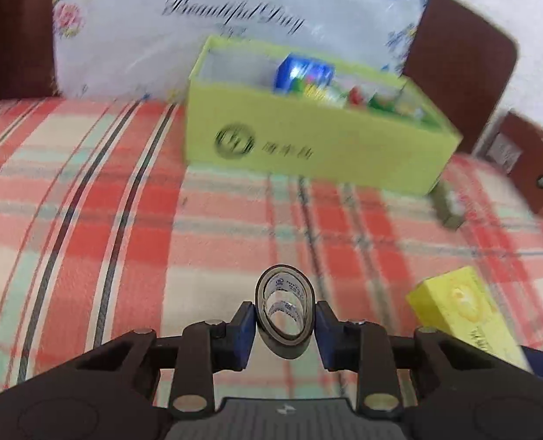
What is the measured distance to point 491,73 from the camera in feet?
1.301

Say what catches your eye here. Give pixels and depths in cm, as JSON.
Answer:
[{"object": "plaid tablecloth", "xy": [93, 205], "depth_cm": 24.4}]

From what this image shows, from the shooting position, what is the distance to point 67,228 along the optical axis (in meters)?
0.222

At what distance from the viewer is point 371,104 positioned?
0.333 metres

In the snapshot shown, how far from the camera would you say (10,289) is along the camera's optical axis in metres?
0.173

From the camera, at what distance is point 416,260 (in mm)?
280

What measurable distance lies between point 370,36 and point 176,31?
0.811ft

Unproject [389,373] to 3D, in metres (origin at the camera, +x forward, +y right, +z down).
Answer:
(0.069, 0.029, 0.037)

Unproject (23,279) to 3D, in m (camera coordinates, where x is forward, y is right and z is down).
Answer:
(0.182, -0.181, 0.041)

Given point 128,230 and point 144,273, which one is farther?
point 128,230

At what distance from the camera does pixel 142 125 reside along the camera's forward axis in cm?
33.7

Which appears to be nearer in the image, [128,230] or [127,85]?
[128,230]

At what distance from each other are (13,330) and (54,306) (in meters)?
0.036

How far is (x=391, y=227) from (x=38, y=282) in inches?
12.21

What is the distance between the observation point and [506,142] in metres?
0.468

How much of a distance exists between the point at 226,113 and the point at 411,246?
0.691 feet

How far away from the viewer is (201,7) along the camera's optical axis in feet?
1.058

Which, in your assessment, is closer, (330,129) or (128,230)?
(128,230)
